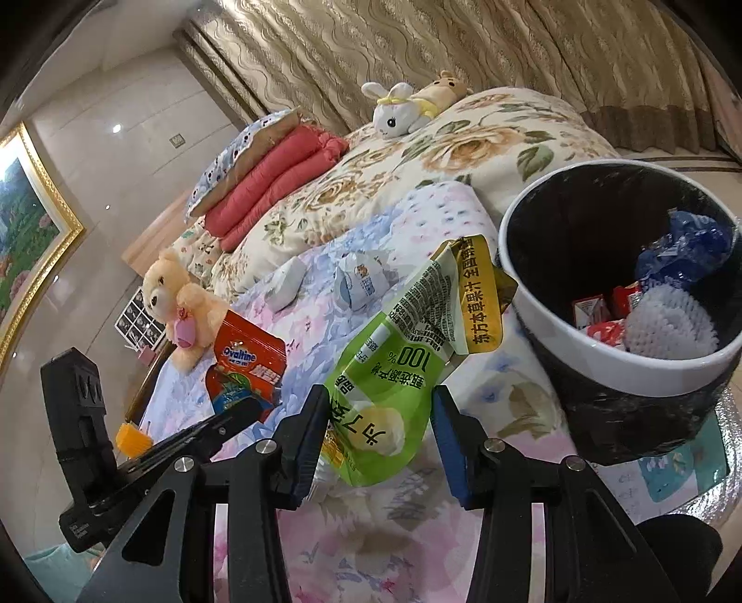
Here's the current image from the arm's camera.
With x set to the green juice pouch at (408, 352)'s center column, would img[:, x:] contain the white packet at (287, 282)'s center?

no

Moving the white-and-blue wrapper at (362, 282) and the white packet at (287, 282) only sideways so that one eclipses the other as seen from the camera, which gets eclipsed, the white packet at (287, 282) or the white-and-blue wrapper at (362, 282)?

the white packet

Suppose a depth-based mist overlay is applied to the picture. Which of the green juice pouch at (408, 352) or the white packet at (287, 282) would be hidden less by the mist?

the green juice pouch

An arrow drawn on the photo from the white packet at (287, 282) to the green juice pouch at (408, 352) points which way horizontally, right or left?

right

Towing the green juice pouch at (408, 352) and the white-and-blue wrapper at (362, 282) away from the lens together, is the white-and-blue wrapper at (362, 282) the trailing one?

no

